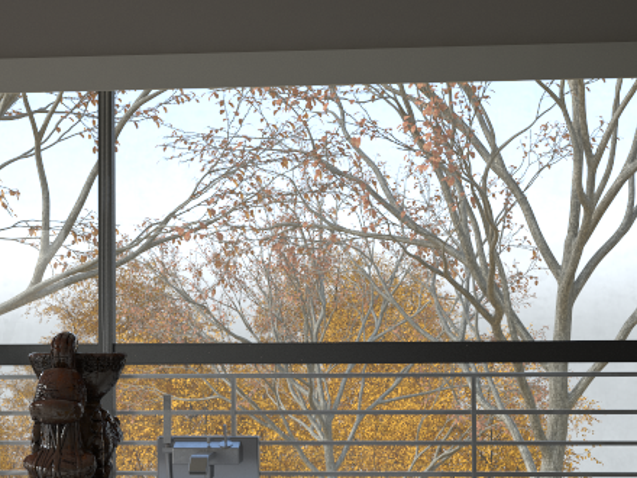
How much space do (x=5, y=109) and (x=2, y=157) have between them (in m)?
11.5

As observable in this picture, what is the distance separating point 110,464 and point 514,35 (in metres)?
4.54

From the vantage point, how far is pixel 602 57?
5472 mm

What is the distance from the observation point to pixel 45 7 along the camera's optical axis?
18.6 feet

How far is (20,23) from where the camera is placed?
18.6 ft

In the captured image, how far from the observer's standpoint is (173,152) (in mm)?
7576

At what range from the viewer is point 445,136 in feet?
50.0

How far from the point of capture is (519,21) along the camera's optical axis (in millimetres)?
5524

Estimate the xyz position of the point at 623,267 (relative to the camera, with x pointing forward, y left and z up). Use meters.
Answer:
(7.36, -1.74, -0.16)

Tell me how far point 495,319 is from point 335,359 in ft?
40.8

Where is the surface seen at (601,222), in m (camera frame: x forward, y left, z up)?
(7.42, -1.62, 0.09)

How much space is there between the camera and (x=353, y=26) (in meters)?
5.57

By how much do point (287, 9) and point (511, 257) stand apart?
2357mm

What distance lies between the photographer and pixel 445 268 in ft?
54.7

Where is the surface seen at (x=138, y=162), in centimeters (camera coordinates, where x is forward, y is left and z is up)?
(759, 106, 44)

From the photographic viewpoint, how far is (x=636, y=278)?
7.31 m

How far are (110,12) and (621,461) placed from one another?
3664 millimetres
